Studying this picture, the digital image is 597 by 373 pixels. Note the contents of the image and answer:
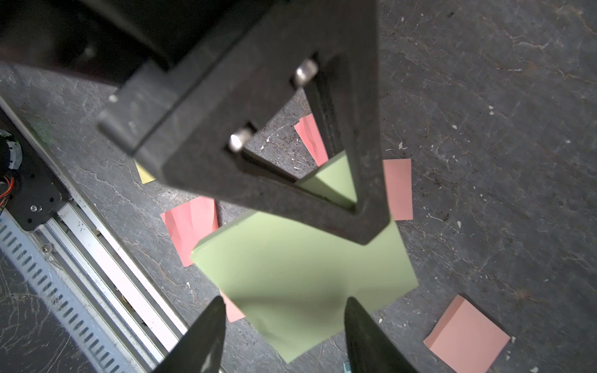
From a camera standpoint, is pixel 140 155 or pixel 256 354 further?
pixel 256 354

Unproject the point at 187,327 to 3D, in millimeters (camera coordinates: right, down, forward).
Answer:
(-139, 181, 289)

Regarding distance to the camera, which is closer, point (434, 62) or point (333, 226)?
point (333, 226)

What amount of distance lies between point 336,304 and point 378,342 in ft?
0.105

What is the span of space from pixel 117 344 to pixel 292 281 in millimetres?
347

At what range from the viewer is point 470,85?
0.932 ft

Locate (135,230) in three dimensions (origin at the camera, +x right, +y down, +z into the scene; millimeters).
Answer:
(-210, 56, 289)

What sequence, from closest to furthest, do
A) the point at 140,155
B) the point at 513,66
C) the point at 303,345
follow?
1. the point at 140,155
2. the point at 303,345
3. the point at 513,66

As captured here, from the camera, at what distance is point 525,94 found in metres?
0.283

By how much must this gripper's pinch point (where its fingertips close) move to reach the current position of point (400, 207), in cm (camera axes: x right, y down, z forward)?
(15.2, -2.4, 18.8)

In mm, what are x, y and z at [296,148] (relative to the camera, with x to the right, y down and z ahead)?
(12, -49, 286)

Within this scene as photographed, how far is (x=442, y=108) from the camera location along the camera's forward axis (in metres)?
0.284

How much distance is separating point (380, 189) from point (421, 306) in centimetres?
30.1

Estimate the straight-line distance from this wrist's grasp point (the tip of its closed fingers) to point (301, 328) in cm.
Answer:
1.4

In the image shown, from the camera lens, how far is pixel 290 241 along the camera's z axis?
0.083 meters

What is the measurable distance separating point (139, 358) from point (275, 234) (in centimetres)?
34.9

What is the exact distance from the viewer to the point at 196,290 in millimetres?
288

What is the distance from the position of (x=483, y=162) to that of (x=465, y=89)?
0.096m

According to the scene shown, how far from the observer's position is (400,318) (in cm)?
28.6

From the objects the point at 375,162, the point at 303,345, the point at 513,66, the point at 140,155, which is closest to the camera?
the point at 140,155

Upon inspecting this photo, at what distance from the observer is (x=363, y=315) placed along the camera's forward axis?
0.260ft

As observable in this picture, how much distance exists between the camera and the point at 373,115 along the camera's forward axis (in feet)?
0.197

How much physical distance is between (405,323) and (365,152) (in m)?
0.319

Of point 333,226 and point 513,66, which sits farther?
point 513,66

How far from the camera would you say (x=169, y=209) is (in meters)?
0.288

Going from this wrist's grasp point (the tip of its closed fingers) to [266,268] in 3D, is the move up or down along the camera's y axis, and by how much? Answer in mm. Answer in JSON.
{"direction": "up", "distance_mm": 20}

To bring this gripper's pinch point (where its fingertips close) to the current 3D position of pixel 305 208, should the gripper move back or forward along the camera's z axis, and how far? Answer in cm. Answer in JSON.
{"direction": "back", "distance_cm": 2.7}
